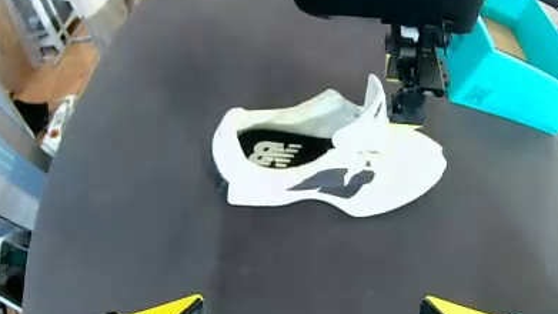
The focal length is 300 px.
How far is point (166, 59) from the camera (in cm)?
43.2
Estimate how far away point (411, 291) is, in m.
0.354
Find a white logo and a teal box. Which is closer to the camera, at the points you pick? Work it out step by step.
White logo: pixel (270, 154), depth ≈ 35.0 cm
Teal box: pixel (543, 92), depth ≈ 39.3 cm
Compare the depths: 35.0 < 39.3
Answer: white logo
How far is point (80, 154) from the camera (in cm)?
35.5
